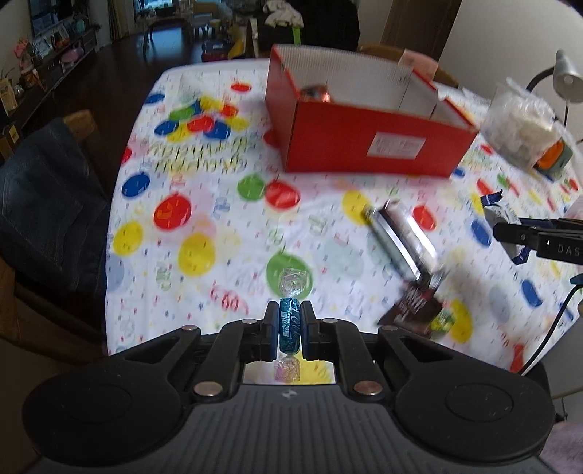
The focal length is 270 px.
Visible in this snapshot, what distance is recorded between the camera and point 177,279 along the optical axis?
0.24m

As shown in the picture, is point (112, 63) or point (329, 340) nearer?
point (329, 340)

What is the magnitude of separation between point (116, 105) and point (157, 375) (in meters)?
2.38

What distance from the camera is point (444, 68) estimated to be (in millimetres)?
1060

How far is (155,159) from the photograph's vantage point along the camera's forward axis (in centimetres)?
32.8

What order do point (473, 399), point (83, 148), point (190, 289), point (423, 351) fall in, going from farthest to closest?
point (83, 148) → point (190, 289) → point (423, 351) → point (473, 399)

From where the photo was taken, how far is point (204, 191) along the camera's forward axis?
305 millimetres

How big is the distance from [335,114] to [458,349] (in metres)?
0.29

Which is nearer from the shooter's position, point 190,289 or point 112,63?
point 190,289

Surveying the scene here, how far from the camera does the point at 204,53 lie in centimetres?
208.2

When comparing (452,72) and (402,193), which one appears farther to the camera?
(452,72)

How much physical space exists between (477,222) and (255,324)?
1.294ft

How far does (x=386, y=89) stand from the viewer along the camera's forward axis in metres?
0.45

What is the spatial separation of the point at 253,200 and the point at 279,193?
3.3 centimetres

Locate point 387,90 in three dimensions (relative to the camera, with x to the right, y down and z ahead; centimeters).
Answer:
(19.5, -30.0, 45.2)

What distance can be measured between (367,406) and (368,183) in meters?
0.33

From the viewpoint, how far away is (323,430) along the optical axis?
47 millimetres

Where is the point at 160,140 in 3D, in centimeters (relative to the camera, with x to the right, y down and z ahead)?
(-18.8, -15.0, 35.0)

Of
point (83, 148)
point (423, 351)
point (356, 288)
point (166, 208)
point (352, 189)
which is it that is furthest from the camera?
point (83, 148)

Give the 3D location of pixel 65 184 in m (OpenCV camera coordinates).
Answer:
(-0.395, -0.104, 0.355)

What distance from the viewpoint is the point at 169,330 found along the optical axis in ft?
0.71

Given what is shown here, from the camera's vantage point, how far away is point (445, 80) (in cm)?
80.6

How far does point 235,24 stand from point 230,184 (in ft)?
8.14
